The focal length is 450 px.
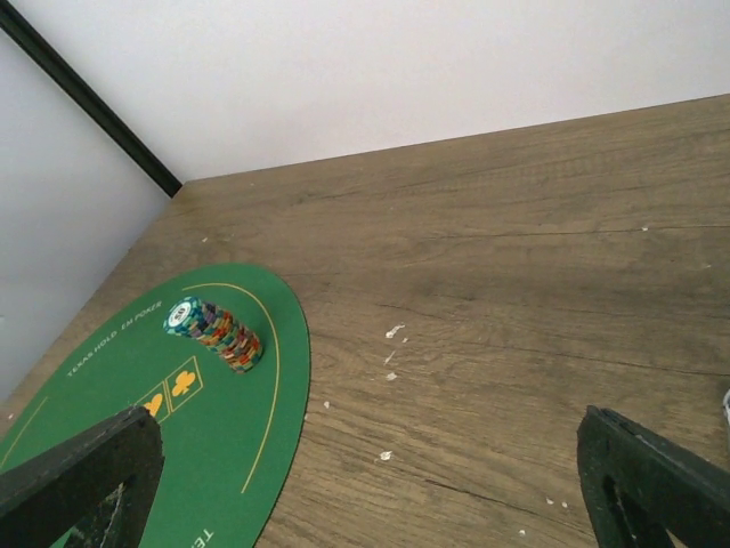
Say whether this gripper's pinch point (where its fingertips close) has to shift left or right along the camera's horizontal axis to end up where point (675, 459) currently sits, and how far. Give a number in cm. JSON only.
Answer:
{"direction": "right", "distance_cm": 4.8}

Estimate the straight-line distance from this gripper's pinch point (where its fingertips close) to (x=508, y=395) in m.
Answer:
0.257

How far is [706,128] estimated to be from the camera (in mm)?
395

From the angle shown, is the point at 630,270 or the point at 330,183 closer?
the point at 630,270

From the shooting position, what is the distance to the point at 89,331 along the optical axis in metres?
0.690

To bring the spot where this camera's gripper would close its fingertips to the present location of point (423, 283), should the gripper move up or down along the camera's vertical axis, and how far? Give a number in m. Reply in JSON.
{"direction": "up", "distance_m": 0.025}

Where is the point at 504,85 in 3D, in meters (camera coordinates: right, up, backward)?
(0.157, 0.209, -0.490)

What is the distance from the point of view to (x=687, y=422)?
0.864ft

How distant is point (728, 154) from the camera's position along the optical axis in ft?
1.206

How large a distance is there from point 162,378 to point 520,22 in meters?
0.547

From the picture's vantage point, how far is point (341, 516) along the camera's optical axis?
12.75 inches

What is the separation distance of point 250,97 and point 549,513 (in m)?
0.630

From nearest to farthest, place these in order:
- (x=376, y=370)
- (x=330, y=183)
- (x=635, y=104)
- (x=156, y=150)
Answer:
(x=376, y=370) < (x=635, y=104) < (x=330, y=183) < (x=156, y=150)

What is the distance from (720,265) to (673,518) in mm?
326

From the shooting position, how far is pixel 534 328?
0.348 m

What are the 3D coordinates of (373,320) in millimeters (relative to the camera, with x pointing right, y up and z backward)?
(10, -45, -432)

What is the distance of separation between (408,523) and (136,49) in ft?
2.402

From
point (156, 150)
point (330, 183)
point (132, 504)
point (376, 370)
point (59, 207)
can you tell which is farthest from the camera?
point (156, 150)

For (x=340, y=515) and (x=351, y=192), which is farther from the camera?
(x=351, y=192)

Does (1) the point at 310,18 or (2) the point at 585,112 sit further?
(1) the point at 310,18

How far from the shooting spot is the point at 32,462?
6.8cm

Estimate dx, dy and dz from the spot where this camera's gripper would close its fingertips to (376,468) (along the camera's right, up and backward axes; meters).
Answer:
(0.009, -0.113, -0.240)

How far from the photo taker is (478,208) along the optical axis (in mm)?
464

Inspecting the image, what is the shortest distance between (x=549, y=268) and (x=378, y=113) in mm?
328

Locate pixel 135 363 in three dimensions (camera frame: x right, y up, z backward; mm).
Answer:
(-293, -115, -569)

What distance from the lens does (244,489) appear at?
0.374 metres

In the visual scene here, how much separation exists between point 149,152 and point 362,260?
62.0cm
